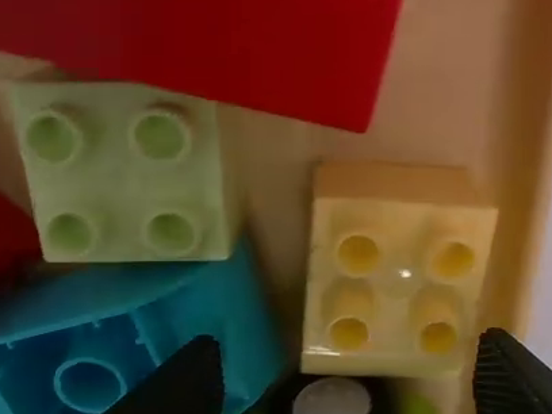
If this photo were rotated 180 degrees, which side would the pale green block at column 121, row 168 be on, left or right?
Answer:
right
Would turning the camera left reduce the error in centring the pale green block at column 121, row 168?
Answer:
yes
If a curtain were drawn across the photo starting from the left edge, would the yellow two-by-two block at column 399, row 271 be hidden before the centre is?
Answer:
no
